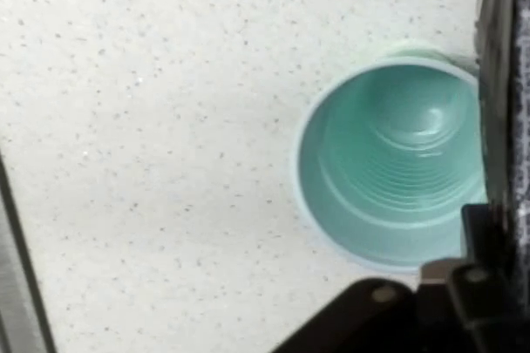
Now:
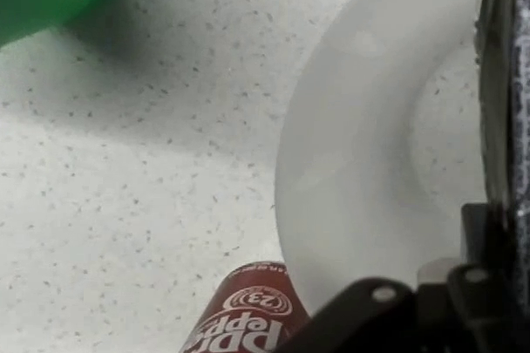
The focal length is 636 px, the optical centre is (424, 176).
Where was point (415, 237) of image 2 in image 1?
out of view
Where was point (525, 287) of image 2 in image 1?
on the gripper
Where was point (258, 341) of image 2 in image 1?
out of view
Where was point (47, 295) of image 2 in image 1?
out of view
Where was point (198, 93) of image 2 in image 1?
out of view
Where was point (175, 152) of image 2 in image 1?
hidden
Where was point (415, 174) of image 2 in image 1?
out of view
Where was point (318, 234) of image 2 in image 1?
out of view
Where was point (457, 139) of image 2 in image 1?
out of view
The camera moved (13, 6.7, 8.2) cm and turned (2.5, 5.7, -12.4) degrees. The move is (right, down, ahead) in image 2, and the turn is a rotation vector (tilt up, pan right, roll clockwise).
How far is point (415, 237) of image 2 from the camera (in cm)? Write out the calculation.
Same point in image 1: out of view, so can't triangulate
Depth ≈ 30.4 cm
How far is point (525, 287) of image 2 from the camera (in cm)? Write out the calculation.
Same point in image 1: it moves with the camera, so can't triangulate
Depth ≈ 14.1 cm
